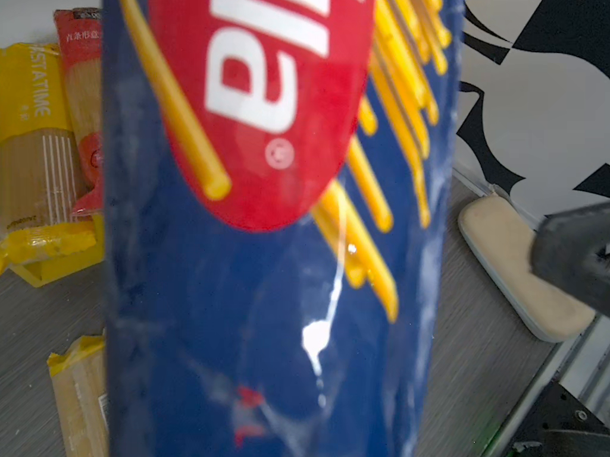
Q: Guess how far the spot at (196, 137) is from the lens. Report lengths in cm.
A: 4.9cm
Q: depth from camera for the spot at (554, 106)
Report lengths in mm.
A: 532mm
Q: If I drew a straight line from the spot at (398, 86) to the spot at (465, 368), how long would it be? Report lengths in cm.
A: 50.3cm
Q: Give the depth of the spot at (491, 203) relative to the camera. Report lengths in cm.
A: 55.3cm
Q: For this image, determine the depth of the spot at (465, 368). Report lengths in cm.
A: 50.0cm
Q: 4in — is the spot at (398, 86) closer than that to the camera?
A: yes
